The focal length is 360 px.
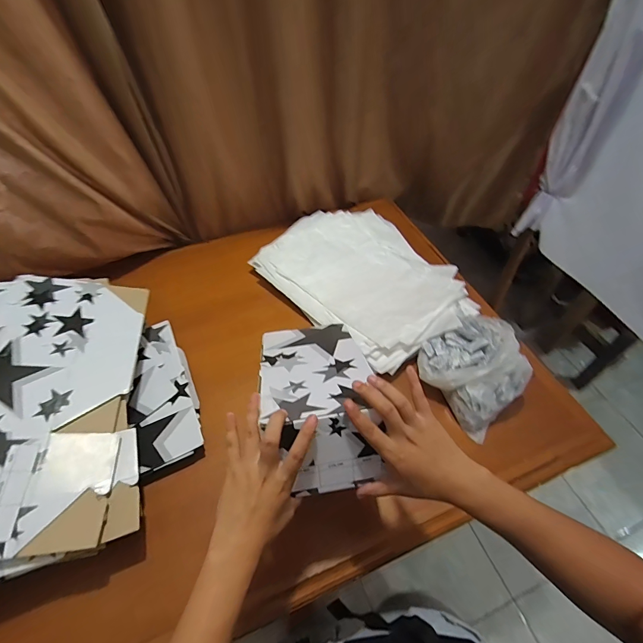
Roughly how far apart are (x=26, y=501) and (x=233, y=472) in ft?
0.939

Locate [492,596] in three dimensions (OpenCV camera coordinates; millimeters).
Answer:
(502, 808, 1058)

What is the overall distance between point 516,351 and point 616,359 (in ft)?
3.761

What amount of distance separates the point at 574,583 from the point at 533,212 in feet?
2.661

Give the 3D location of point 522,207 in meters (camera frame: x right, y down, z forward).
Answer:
(0.558, -0.318, 1.002)

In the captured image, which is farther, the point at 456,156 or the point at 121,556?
the point at 456,156

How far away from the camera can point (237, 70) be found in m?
0.650

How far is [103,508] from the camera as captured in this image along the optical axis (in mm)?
458

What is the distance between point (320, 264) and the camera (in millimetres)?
821

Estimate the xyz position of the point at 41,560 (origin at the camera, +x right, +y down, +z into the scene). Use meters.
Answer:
(-0.329, 0.280, 0.423)

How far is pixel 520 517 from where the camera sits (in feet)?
1.112

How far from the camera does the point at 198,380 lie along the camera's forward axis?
69.5 centimetres

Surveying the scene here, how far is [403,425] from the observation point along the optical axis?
0.372 meters

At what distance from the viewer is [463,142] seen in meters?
0.862

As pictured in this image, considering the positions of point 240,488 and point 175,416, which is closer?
point 240,488

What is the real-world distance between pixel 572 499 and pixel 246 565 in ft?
4.250

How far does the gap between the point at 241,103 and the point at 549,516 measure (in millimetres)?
792

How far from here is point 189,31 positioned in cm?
59.1

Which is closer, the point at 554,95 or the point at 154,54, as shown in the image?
the point at 154,54

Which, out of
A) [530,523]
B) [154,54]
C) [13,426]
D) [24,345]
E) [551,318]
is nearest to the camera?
[530,523]

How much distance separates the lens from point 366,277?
2.624ft

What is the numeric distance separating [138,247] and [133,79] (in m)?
0.331

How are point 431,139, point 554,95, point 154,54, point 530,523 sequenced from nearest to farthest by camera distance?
point 530,523, point 154,54, point 554,95, point 431,139
